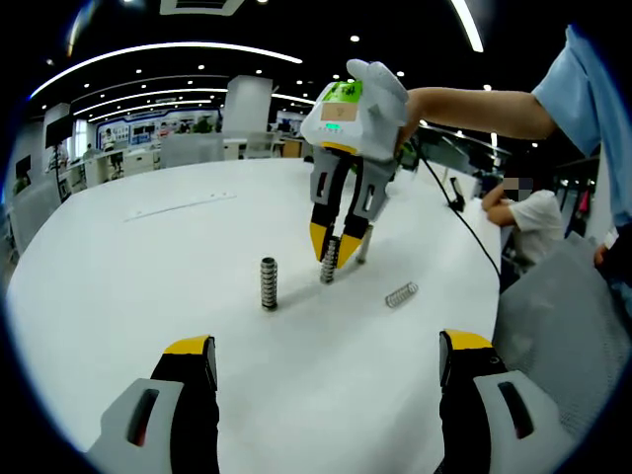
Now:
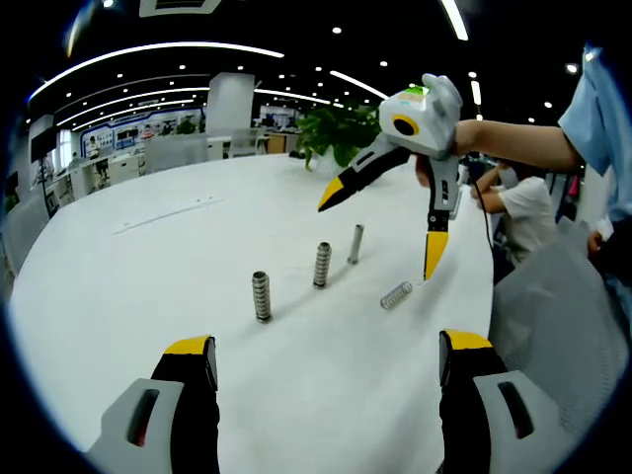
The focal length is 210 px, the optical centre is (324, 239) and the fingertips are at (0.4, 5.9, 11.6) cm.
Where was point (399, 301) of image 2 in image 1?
[405, 301]
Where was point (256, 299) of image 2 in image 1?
[263, 286]
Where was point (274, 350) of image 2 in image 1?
[277, 340]
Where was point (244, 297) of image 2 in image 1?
[251, 288]
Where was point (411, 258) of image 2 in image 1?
[418, 260]
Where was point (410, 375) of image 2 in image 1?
[412, 375]
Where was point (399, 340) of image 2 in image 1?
[403, 339]
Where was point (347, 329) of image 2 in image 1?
[351, 324]
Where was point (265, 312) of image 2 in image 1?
[271, 300]
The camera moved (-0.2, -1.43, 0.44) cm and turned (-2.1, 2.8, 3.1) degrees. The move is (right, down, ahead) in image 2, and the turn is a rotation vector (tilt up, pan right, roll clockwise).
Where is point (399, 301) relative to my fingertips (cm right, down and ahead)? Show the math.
Same point in image 1: (405, 301)
Lens distortion: small
With the camera's turn undone = (405, 301) rotated by (2.1, -2.8, -3.1) degrees = (396, 288)
Disparity in y = 288 − 301 = -13 px
Pixels from centre = 288 − 239 = 49 px
Depth = (focal length × move down − pixels from centre × move ahead) ÷ disparity = (210 × (-1.43) − 49 × 0.44) ÷ (-13) = (-300.3 − 21.56) ÷ (-13) = -321.86 ÷ (-13) = 24.8 cm
Right of the camera ≈ 9.6 cm
Down from the camera ≈ 7.9 cm
Offset = (right, down, depth) − fingertips = (9.6, 7.9, 24.8) − (0.4, 5.9, 11.6) = (9.2, 2.0, 13.2) cm
Would the fingertips close on that exact spot? no
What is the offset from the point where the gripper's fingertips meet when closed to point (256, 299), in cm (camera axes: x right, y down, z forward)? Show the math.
Same point in image 1: (263, 286)
Lens distortion: too large to triangulate
Estimated depth ≈ 17.9 cm
Right of the camera ≈ -6.2 cm
Down from the camera ≈ 5.4 cm
Offset = (right, down, depth) − fingertips = (-6.2, 5.4, 17.9) − (0.4, 5.9, 11.6) = (-6.6, -0.5, 6.3) cm
Would the fingertips close on that exact spot? no
